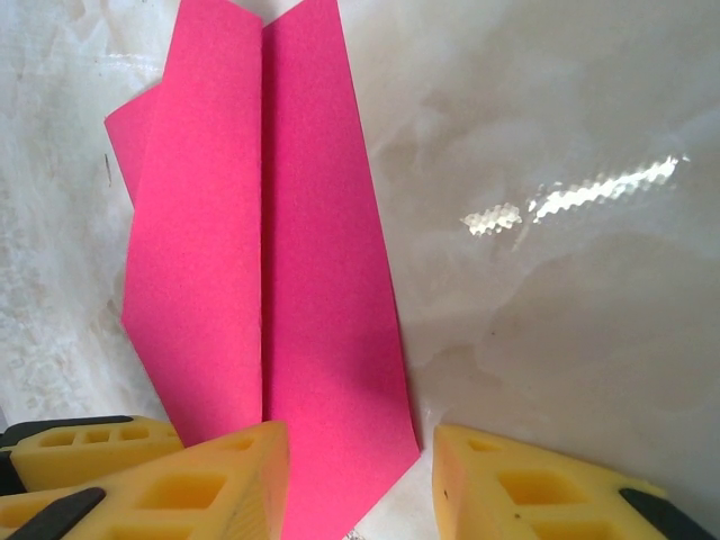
hand-frame displacement to the pink paper at (x=183, y=239) ... Left by 49 mm, up by 28 mm and forward by 46 mm
